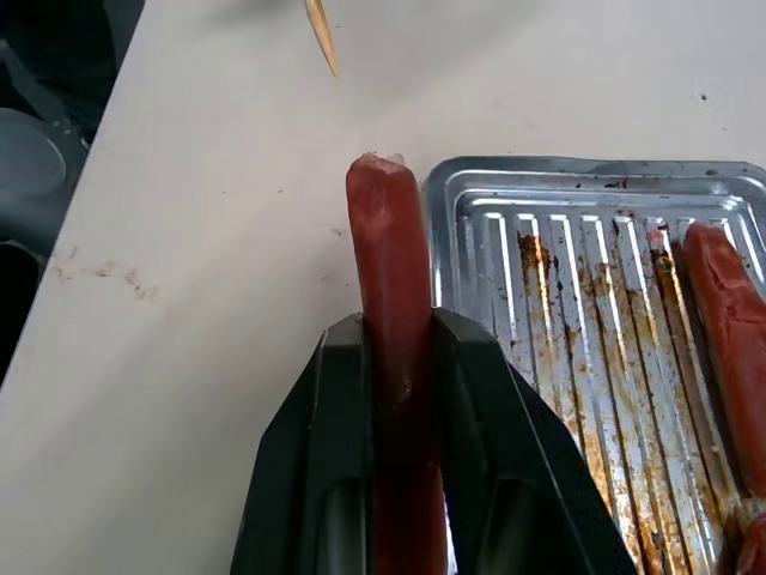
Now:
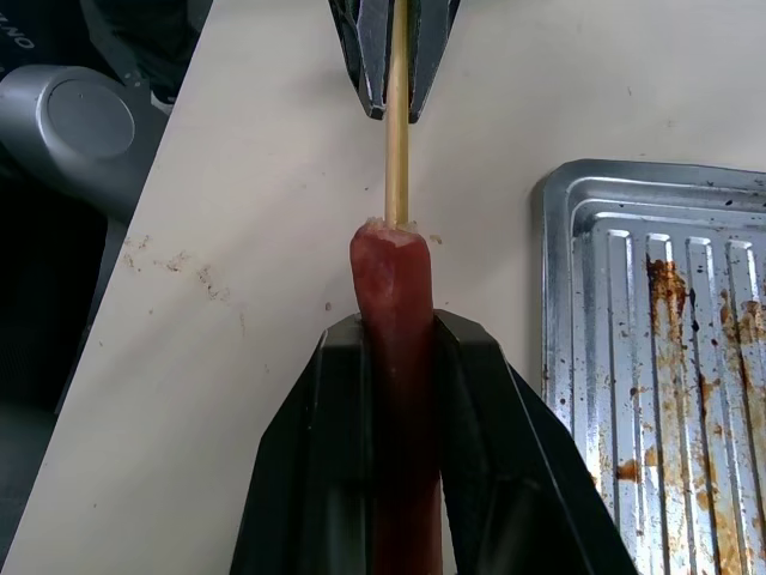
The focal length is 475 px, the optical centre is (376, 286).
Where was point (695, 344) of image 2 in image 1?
[561, 300]
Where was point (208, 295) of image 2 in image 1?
[137, 295]
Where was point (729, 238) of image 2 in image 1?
[581, 214]
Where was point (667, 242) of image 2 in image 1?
[533, 220]
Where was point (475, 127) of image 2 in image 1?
[371, 138]
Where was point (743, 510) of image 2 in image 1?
[605, 430]
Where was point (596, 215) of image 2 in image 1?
[474, 202]
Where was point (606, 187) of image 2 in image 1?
[480, 178]
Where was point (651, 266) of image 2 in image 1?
[522, 240]
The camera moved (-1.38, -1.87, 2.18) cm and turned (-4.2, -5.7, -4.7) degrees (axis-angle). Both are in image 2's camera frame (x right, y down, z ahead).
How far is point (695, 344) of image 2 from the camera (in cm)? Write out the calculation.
In image 1: (561, 300)
Lens distortion: small
Without the rotation = (561, 300) rotated by (4.2, 5.7, 4.7) degrees = (617, 283)
Shift in x = 617 - 695 = -78 px
Pixels from centre = 617 - 376 = 241 px
Depth = (focal length * move right - pixels from centre * move ahead) / shift = (475 * (-1.38) - 241 * 2.18) / (-78) = (-655.5 - 525.38) / (-78) = -1180.88 / (-78) = 15.1 cm
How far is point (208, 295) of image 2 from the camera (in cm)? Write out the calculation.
In image 1: (137, 295)
Lens distortion: small
Without the rotation = (137, 295) rotated by (4.2, 5.7, 4.7) degrees = (194, 244)
Shift in y = 244 - 295 = -51 px
Pixels from centre = 244 - 286 = -42 px
Depth = (focal length * move down - pixels from centre * move ahead) / shift = (475 * (-1.87) - (-42) * 2.18) / (-51) = (-888.25 - (-91.56)) / (-51) = -796.69 / (-51) = 15.6 cm
